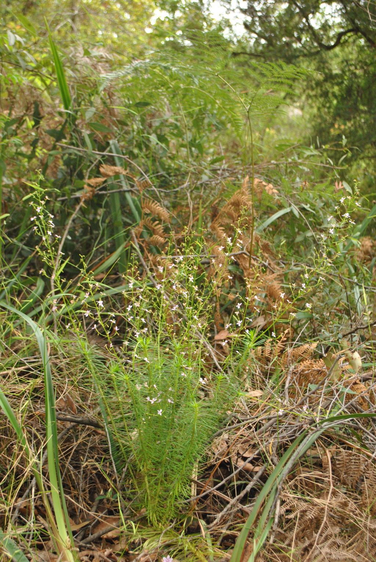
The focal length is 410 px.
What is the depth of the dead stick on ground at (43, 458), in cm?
134.8
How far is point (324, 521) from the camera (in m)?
1.213
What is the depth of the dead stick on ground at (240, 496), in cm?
129.9
